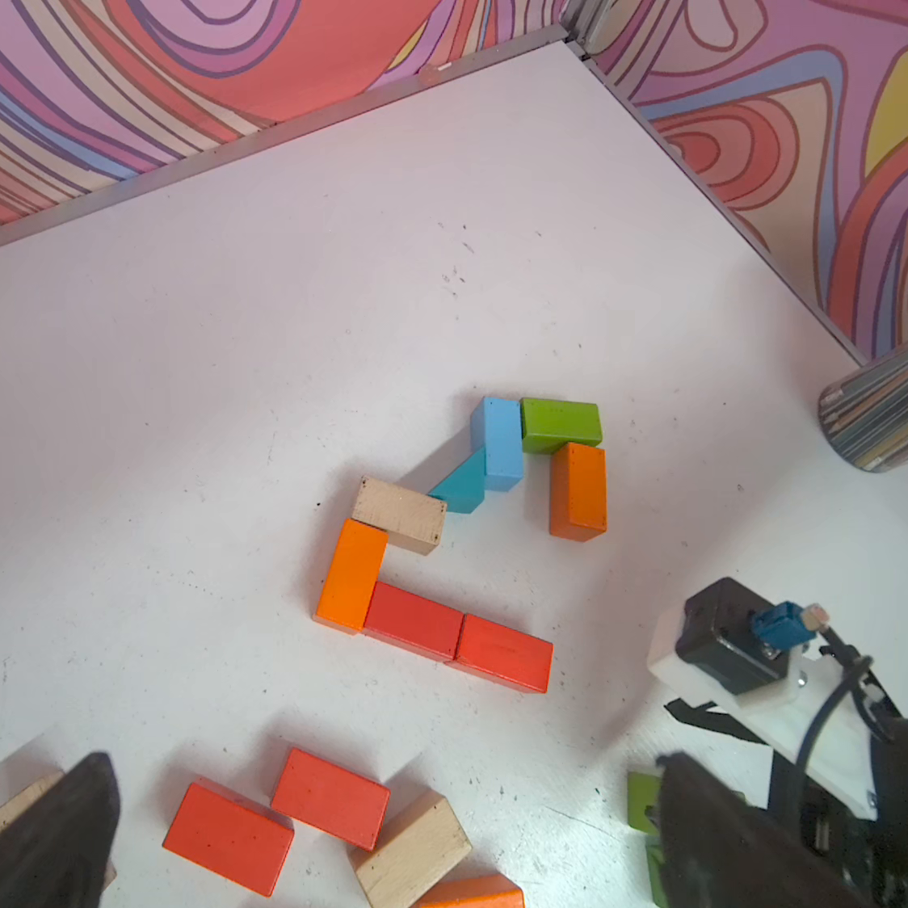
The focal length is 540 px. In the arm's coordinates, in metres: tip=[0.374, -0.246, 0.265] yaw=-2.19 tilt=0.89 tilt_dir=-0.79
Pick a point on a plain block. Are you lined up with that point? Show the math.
Plain block: at (325, 796)
Going straight down, the gripper lands at: (294, 743)
Error right in the image ≈ 0.015 m
Error up in the image ≈ -0.023 m
Image right, in the arm's axes = (cos(yaw), sin(yaw)) = (cos(-2.19), sin(-2.19)) = (-0.580, -0.814)
Image up, in the arm's axes = (-sin(yaw), cos(yaw)) = (0.814, -0.580)
Move = error right × image right + error up × image up = 0.015 × (-0.580, -0.814) + (-0.023) × (0.814, -0.580) = (-0.027, 0.001) m
Goal = tip + move = (0.374, -0.246) + (-0.027, 0.001) = (0.347, -0.245) m
Length of the move = √((-0.027)² + 0.001²) = 0.027 m
Lined up (within 0.02 m)? 0.027 ≥ 0.02, so no
